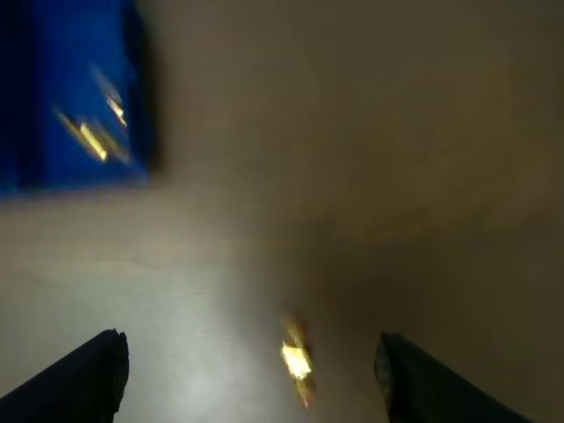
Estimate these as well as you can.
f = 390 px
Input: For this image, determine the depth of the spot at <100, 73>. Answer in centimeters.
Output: 30.1
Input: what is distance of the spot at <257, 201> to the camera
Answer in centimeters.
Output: 30.2
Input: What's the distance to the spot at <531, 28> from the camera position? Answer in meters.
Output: 0.342
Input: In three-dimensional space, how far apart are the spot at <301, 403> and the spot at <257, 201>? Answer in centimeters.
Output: 15.5
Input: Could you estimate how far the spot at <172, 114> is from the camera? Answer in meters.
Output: 0.305
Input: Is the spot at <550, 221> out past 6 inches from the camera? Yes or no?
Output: yes
